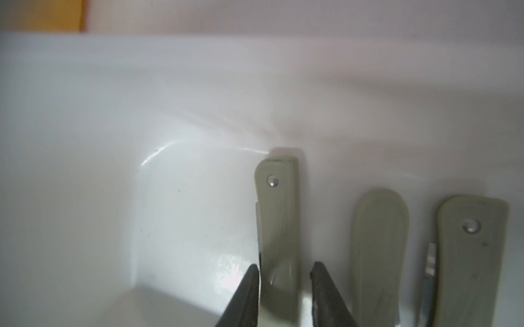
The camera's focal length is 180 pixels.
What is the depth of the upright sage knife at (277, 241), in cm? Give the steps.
Actual size ≈ 2.1 cm
Opposite edges: (258, 242), (300, 241)
Apparent size = √((300 - 258)² + (242 - 241)²) = 42 px
Distance from the camera = focal length × actual size / apparent size = 180 × 2.1 / 42 = 9.0 cm
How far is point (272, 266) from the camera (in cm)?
8.7
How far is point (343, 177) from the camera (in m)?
0.086
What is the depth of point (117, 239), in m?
0.121
